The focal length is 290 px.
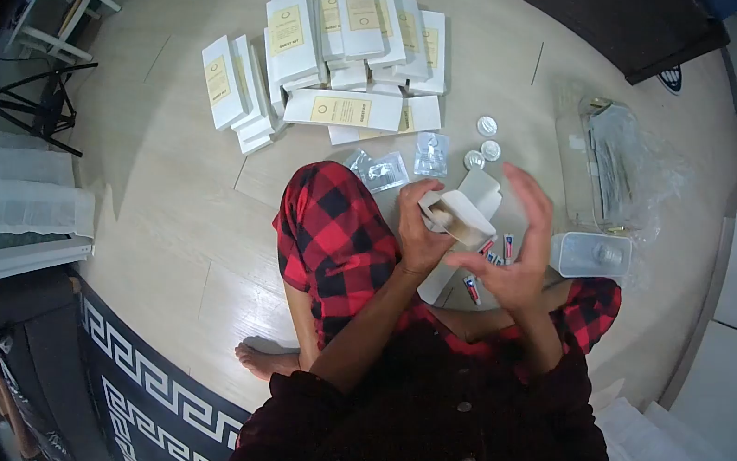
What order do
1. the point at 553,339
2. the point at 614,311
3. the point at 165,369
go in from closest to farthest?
the point at 553,339 < the point at 614,311 < the point at 165,369

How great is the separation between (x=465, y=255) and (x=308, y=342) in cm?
33.5

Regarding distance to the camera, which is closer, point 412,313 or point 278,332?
point 412,313

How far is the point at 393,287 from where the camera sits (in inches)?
14.71

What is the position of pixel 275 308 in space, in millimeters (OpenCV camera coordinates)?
(-183, 150, 521)

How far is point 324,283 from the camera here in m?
0.385

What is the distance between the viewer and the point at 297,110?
0.443 m

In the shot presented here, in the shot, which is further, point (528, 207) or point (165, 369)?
point (165, 369)

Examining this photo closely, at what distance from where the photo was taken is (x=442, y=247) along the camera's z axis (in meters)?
0.343

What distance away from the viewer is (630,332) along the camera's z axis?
524mm

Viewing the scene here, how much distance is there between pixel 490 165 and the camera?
0.479 meters

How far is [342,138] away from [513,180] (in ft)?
1.118

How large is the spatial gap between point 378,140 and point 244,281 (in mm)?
372

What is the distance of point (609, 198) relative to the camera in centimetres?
45.5

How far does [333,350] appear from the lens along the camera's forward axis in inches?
13.88

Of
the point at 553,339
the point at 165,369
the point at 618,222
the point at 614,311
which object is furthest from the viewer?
the point at 165,369

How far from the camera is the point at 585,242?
0.470m

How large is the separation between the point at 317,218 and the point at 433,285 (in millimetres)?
242

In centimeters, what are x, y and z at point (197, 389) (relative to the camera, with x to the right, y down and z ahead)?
(-43.7, 39.0, 53.6)

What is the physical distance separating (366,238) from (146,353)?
0.691m

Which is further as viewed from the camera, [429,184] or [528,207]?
[429,184]

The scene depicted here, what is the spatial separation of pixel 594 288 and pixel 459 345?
0.921 ft

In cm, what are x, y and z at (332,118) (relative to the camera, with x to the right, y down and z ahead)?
(-6.0, -18.4, 44.0)
